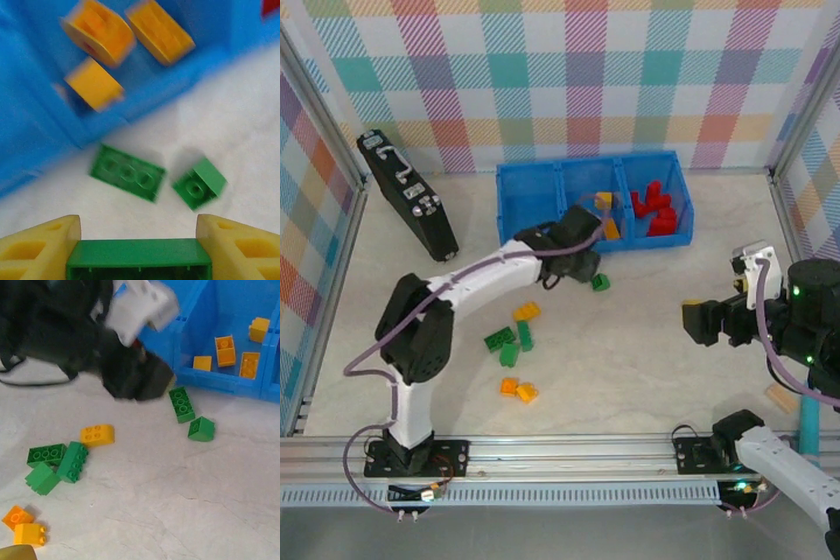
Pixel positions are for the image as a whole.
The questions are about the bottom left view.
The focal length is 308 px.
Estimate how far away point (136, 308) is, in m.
0.321
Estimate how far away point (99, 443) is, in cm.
53.7
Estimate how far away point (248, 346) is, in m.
0.603
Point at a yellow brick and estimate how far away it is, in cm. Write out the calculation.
Pixel: (98, 434)
Opposite edges: (79, 438), (114, 433)
Span in the image = √((114 − 79)² + (438 − 433)²) = 35 px
Actual span ≈ 6.0 cm
Distance = focal length × actual span ÷ span in the image = 308 × 6.0 ÷ 35 = 52.8 cm
